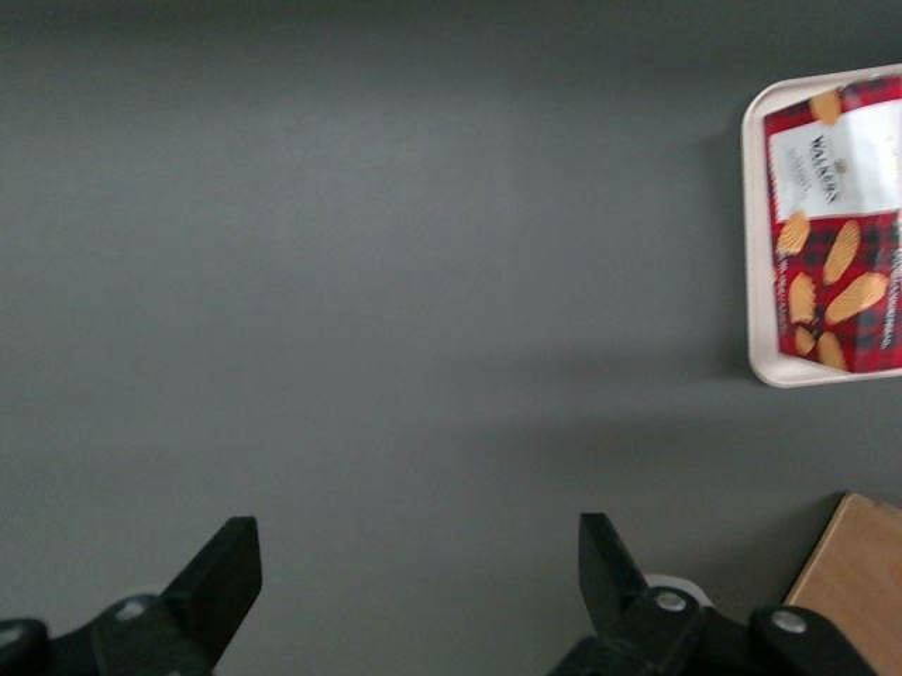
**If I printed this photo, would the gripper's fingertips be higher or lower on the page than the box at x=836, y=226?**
lower

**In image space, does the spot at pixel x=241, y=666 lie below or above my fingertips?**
below

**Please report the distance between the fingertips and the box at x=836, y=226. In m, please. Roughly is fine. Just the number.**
0.42

